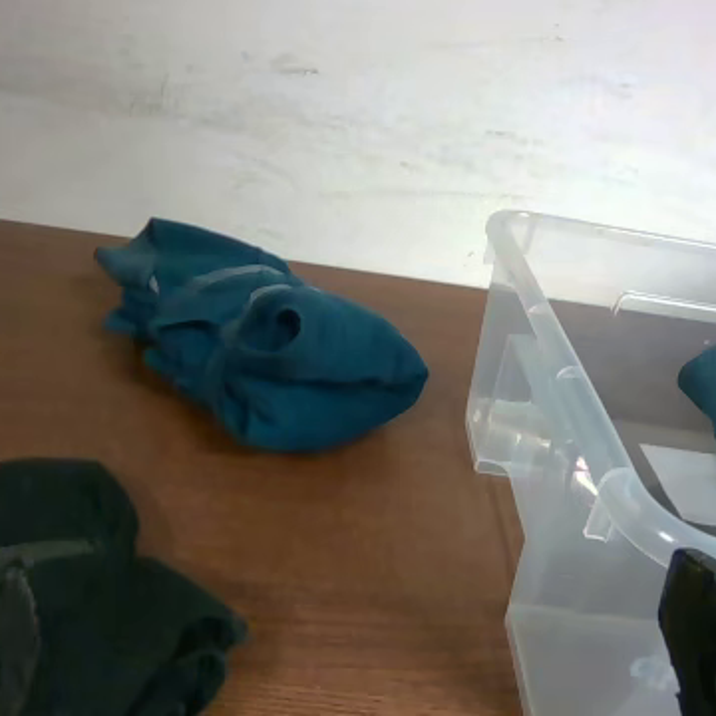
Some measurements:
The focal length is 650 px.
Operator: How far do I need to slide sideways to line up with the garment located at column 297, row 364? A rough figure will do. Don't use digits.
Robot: Left by three centimetres.
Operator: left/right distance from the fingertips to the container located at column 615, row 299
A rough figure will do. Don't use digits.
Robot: Right by seventeen centimetres.
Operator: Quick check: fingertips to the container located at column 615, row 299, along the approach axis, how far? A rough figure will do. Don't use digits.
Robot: Thirty-two centimetres.
